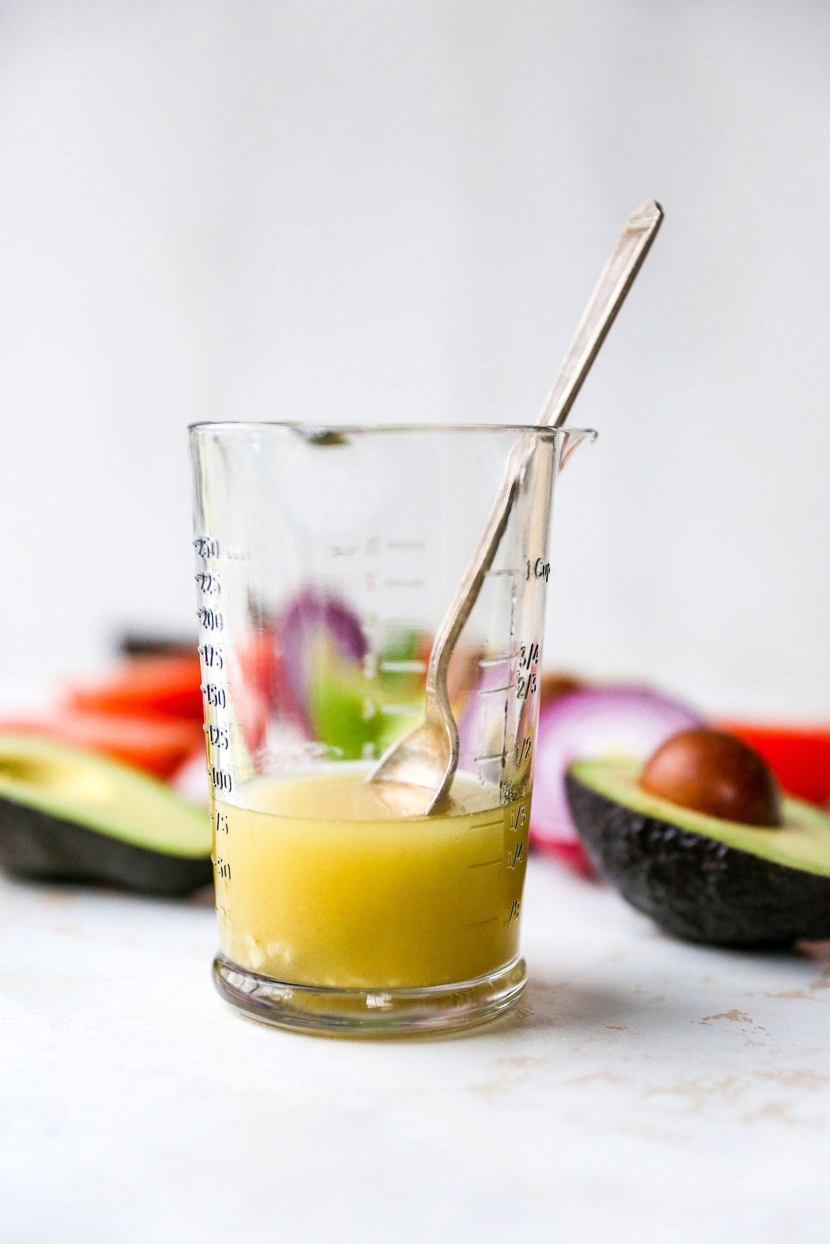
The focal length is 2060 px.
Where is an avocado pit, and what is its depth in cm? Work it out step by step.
Position in the image: (714, 777)
Opposite edges: (652, 755), (780, 802)
Size in the image = √((780 − 652)² + (802 − 755)²) = 136 px
Real size ≈ 3.0 cm
Depth = focal length × real size / size in the image = 2060 × 3.0 / 136 = 45.4 cm
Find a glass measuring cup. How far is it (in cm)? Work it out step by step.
Position in the image: (355, 687)
Opposite edges: (365, 428), (370, 1030)
Size in the image = √((370 − 365)² + (1030 − 428)²) = 602 px
Real size ≈ 11.8 cm
Depth = focal length × real size / size in the image = 2060 × 11.8 / 602 = 40.4 cm
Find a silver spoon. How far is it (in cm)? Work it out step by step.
Position in the image: (437, 727)
Opposite edges: (397, 802), (651, 199)
Size in the image = √((651 − 397)² + (802 − 199)²) = 654 px
Real size ≈ 13.0 cm
Depth = focal length × real size / size in the image = 2060 × 13.0 / 654 = 40.9 cm
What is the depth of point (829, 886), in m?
0.43
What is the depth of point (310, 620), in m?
0.41
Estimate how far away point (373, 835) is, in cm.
39.6
